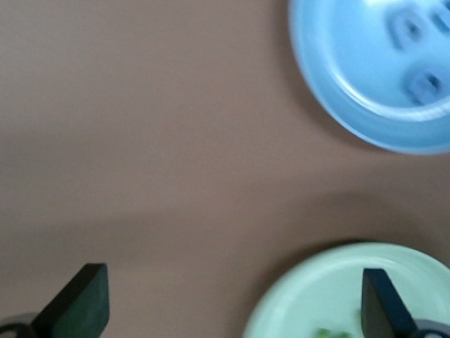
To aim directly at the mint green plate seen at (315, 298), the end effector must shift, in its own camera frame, down.
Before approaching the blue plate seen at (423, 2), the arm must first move 13 cm right and 14 cm up.
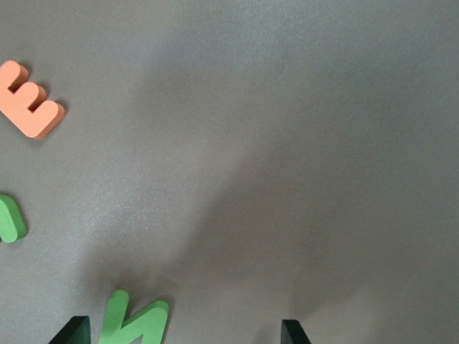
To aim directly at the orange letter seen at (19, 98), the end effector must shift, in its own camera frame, up.
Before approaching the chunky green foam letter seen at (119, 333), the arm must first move 3 cm left and 0 cm up.
